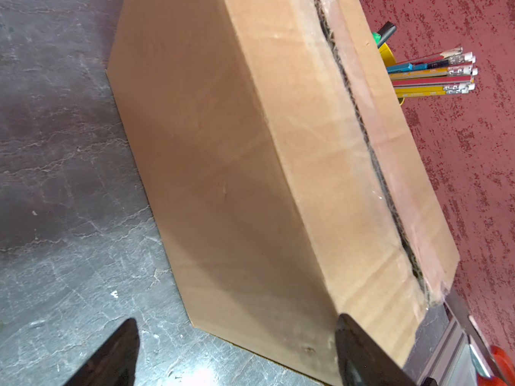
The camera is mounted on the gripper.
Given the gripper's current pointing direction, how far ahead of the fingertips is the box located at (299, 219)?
18 mm

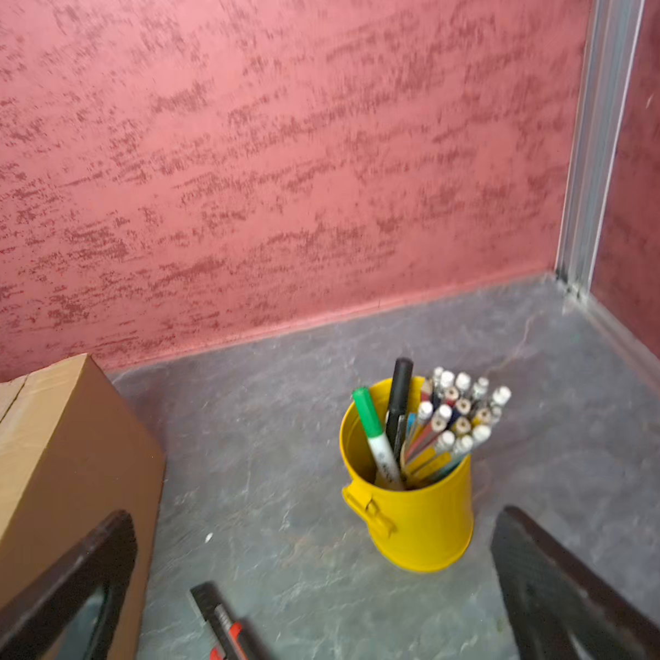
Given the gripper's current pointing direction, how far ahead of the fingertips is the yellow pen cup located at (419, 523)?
105 mm

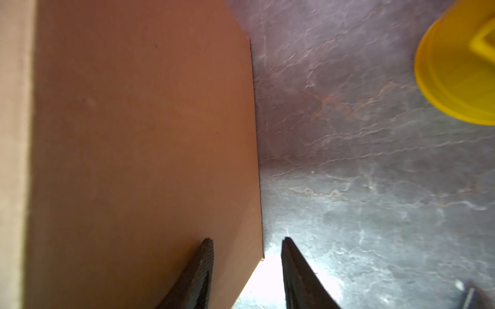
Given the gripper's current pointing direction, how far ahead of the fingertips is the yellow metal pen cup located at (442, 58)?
61 mm

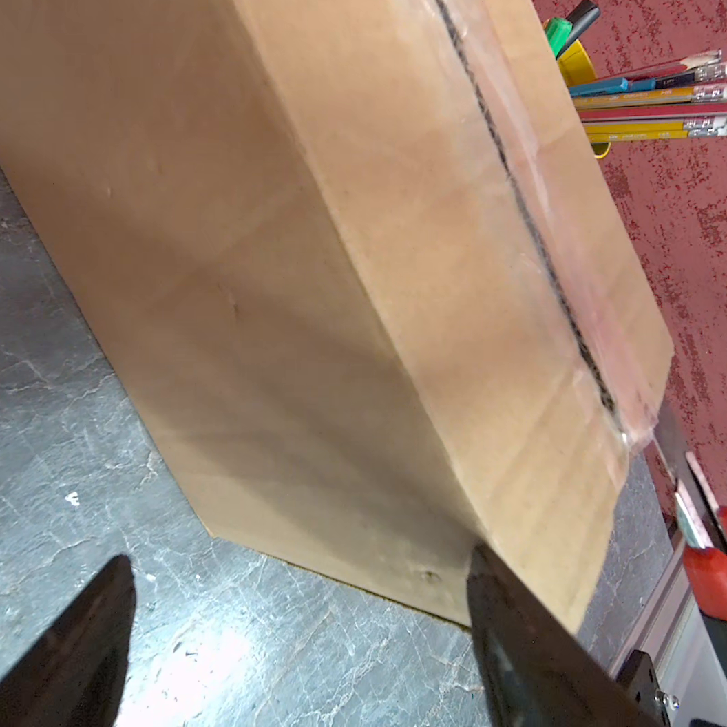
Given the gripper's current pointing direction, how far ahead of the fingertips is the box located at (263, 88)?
20 mm

